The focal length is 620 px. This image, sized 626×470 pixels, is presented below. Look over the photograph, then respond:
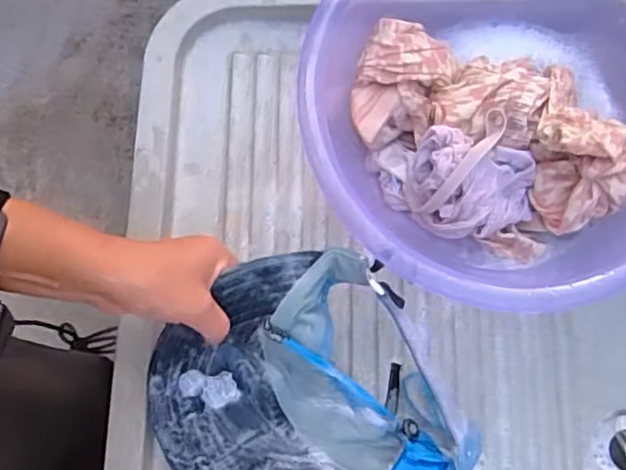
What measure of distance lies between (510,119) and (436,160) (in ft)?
0.237

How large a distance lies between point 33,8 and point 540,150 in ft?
4.598

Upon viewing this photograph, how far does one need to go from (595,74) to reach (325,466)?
41.4 centimetres

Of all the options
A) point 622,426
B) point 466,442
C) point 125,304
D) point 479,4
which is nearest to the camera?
point 125,304

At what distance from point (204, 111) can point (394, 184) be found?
0.611 feet

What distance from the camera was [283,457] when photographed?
19.31 inches

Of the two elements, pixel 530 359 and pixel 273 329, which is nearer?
pixel 273 329

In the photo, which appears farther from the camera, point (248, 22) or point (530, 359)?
point (248, 22)

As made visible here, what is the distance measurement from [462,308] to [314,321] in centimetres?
14.9

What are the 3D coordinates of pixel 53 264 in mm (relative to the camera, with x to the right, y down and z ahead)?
(-154, 18, 390)

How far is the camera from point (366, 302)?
20.54 inches

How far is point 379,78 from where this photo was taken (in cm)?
51.5

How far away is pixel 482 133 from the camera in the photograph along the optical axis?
491 millimetres

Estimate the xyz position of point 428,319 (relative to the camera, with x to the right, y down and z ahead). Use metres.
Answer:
(0.100, 0.073, 0.525)

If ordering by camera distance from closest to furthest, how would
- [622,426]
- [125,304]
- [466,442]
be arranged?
[125,304]
[466,442]
[622,426]

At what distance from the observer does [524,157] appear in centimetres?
48.4

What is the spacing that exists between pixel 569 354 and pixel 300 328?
24.2 cm

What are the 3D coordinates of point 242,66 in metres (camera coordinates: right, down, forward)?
(-0.063, -0.156, 0.584)

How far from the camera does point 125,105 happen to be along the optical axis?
144.4cm

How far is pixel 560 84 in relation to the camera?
49.7 centimetres

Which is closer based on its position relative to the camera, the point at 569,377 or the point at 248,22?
the point at 569,377

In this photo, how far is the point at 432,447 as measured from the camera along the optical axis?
47.8 centimetres

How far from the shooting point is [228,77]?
587 mm
